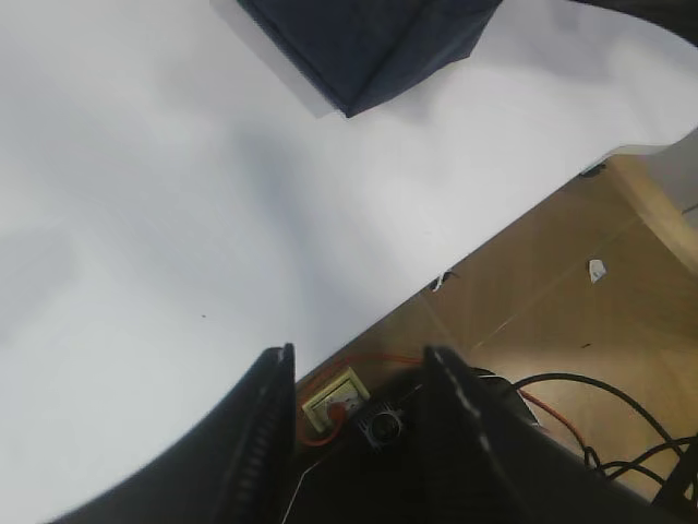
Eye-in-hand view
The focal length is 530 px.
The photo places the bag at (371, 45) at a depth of 29.3 cm.
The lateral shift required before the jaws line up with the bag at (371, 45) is 0.8 cm to the right.
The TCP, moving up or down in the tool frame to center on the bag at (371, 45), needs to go 6.9 cm up.
